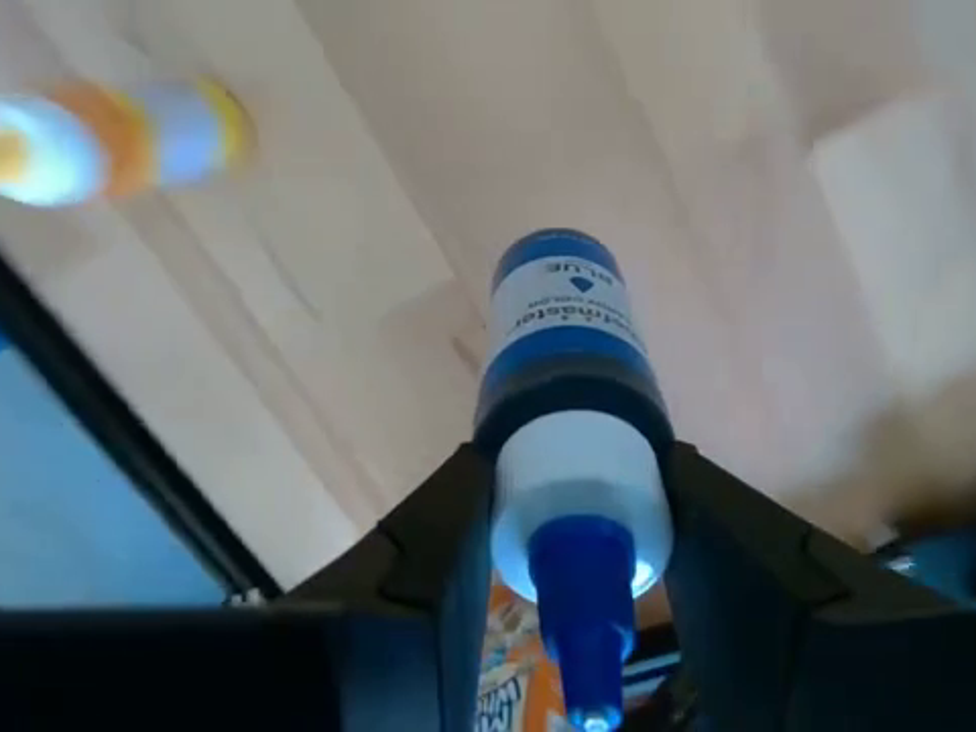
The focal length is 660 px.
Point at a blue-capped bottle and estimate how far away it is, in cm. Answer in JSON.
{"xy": [570, 425], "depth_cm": 9.4}
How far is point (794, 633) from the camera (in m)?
0.061
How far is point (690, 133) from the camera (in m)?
0.241
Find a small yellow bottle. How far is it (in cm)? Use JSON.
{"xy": [86, 141], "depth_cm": 18.7}
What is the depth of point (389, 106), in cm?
25.2
